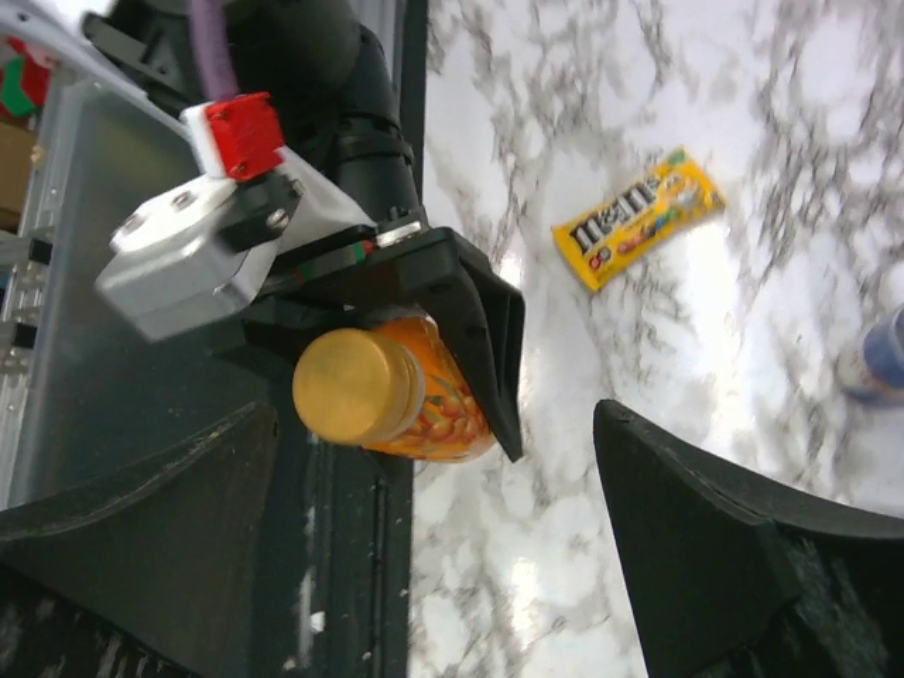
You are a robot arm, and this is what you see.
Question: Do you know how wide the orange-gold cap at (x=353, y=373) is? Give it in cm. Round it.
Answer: Edge to edge, the orange-gold cap at (x=353, y=373) spans 4 cm.

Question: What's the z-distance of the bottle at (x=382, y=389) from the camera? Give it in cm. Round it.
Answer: The camera sees the bottle at (x=382, y=389) at a depth of 18 cm.

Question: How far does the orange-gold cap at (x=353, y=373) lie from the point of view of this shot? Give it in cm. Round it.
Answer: The orange-gold cap at (x=353, y=373) appears at a camera distance of 19 cm.

